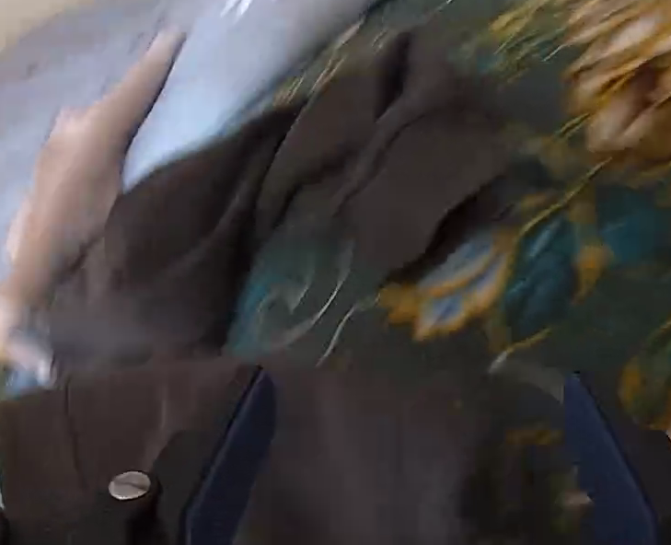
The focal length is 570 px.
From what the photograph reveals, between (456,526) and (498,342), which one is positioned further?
(498,342)

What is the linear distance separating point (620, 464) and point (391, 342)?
0.634 feet

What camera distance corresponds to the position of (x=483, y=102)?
314 mm

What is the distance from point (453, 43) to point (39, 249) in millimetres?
449

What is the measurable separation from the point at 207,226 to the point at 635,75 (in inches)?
11.47

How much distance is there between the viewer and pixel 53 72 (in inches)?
36.45

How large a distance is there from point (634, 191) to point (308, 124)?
22.4 cm

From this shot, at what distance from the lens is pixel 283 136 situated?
39.9 cm

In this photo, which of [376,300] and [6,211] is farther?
[6,211]

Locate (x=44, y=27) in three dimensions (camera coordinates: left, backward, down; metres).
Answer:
(0.716, -1.148, -0.559)

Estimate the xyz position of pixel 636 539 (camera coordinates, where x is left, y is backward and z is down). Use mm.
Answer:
(-44, -71, 42)

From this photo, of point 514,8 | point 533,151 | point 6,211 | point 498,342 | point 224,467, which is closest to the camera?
point 224,467

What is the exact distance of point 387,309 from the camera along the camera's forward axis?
0.286 metres

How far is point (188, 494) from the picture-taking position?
8.3cm

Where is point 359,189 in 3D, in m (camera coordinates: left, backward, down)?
(-0.013, -0.312, -0.046)

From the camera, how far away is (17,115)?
0.863 m

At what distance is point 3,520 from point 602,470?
0.101m

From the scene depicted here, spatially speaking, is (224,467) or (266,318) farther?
(266,318)

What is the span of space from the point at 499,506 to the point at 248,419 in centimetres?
12.7

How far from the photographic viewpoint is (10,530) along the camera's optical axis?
0.075m

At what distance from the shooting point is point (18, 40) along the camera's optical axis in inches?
44.15

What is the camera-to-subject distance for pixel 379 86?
1.127ft

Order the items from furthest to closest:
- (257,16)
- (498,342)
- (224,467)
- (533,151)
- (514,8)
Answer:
1. (257,16)
2. (514,8)
3. (533,151)
4. (498,342)
5. (224,467)
